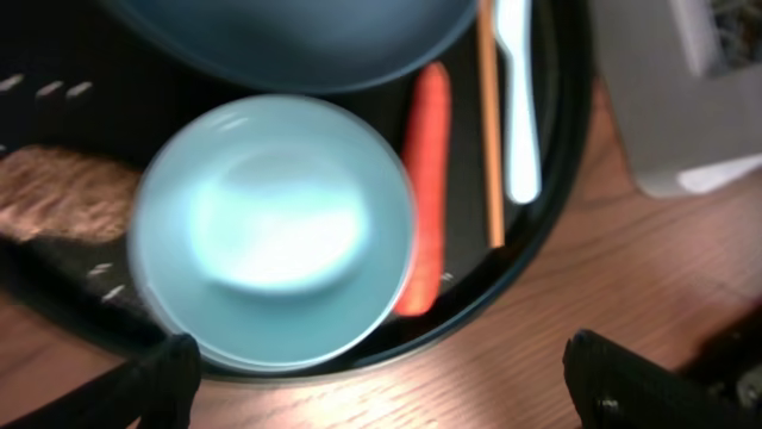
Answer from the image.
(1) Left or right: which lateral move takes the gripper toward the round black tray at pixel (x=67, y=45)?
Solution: left
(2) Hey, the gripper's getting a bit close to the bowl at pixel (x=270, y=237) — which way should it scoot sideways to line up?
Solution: left
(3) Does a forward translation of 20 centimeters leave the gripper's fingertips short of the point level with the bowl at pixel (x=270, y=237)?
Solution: no
